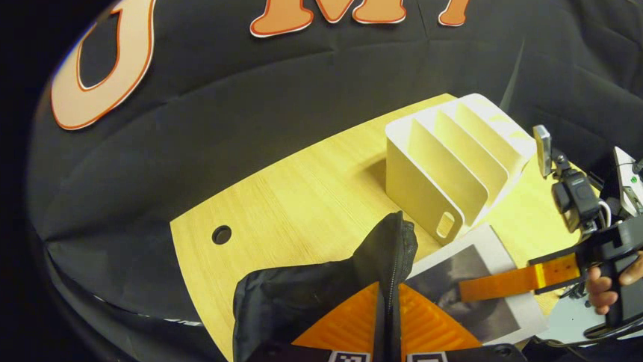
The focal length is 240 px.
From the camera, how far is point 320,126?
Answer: 64.8 cm
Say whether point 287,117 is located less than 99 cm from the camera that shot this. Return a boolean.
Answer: True
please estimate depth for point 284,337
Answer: 28.9 cm
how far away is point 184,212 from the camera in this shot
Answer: 59.7 cm
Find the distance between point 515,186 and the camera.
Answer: 49.1 cm
